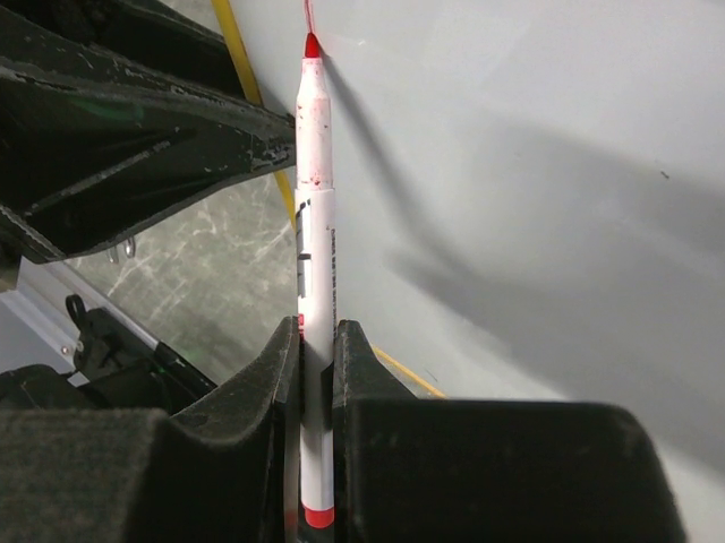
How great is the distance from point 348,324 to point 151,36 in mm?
93

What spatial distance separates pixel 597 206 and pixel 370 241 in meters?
0.101

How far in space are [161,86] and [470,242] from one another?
9.1 cm

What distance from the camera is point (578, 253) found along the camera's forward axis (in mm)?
112

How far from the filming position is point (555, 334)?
14.9 centimetres

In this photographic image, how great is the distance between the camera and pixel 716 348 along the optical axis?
10.7cm

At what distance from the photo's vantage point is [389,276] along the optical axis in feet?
0.674

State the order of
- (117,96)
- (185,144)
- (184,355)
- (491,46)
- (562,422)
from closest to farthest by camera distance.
(562,422), (491,46), (117,96), (185,144), (184,355)

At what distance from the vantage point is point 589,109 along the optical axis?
0.081m

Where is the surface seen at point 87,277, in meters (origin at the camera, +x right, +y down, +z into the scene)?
(-0.264, 0.006, 0.460)

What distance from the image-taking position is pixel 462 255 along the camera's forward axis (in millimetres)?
148

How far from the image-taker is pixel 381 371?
0.102m

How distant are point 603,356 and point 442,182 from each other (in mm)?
69

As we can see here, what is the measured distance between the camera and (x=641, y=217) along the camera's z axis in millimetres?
92

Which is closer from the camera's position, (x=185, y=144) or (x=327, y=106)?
(x=327, y=106)

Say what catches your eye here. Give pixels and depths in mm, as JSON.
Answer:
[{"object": "board", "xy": [593, 171], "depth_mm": 91}]

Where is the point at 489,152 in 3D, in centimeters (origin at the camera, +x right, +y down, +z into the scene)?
(2.7, -2.5, 10.5)

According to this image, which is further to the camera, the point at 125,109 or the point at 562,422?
the point at 125,109
